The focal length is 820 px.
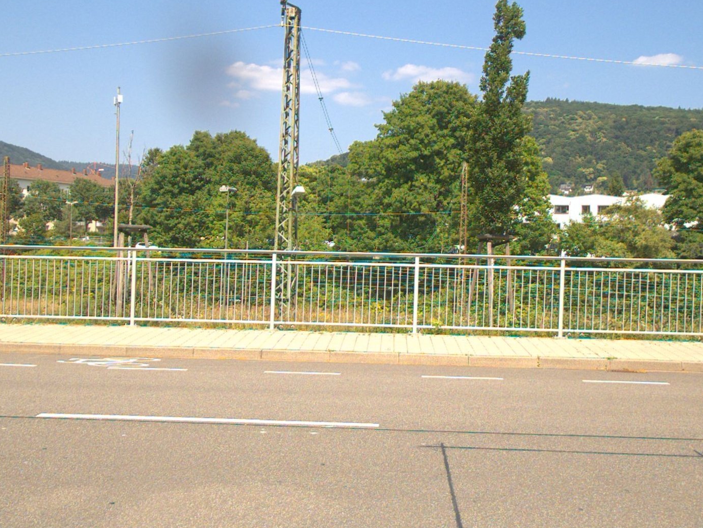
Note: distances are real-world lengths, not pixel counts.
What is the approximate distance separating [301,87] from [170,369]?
2016 centimetres

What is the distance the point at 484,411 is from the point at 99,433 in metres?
3.49

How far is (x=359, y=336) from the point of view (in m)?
13.4

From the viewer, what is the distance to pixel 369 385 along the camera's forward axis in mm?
9423

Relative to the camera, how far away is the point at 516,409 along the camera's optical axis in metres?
7.99

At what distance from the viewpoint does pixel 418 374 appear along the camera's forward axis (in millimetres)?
10436

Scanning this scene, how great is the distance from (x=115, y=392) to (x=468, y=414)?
364cm

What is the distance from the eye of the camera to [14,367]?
10416 millimetres

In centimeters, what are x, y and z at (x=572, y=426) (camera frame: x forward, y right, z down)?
(723, 194, 136)

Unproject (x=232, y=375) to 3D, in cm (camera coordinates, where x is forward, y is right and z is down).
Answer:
(1009, -145, 129)

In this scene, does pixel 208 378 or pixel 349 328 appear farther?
pixel 349 328

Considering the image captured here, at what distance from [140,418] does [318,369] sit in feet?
12.6

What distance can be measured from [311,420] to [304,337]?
605 centimetres

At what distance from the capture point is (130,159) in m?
16.2

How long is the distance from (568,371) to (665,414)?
309cm

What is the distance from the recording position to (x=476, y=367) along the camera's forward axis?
1140 centimetres

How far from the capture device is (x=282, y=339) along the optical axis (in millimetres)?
12877

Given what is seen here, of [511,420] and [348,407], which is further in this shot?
[348,407]

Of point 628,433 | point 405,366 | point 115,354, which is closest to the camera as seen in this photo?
point 628,433

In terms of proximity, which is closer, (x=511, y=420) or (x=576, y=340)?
(x=511, y=420)

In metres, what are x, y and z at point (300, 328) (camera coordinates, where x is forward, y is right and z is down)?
(14.83, -0.91, 1.10)

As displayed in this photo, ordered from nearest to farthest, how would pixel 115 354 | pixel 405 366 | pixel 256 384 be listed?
pixel 256 384
pixel 405 366
pixel 115 354

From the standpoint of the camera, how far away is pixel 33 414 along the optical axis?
23.9 ft
